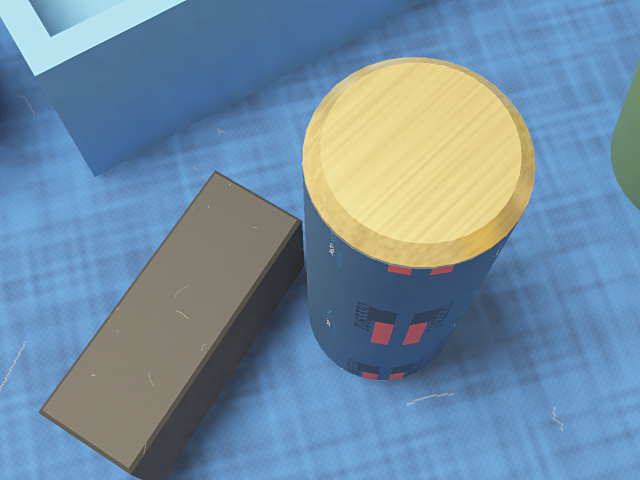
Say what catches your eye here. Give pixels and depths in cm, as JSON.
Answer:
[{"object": "block", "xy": [180, 329], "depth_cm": 26.2}]

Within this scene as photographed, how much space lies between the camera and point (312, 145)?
19.1 centimetres

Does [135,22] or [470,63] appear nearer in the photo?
[135,22]

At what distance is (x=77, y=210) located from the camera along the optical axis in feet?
1.077

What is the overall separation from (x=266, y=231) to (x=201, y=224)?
21 millimetres

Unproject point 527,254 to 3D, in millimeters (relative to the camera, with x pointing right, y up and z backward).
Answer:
(79, -6, -322)

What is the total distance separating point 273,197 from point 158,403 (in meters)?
0.105

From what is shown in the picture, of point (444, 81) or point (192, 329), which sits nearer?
point (444, 81)

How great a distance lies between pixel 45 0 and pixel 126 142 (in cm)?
8.4

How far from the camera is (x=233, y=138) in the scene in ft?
1.113

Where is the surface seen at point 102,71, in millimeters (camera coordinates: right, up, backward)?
(-72, 56, -280)

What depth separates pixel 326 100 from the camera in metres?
0.196

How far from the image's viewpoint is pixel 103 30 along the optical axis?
26.9cm

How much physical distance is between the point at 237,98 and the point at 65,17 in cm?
8.3

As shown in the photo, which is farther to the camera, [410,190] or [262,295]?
[262,295]

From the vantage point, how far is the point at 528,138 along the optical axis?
193 mm

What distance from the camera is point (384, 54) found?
0.353m

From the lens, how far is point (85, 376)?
0.257 meters
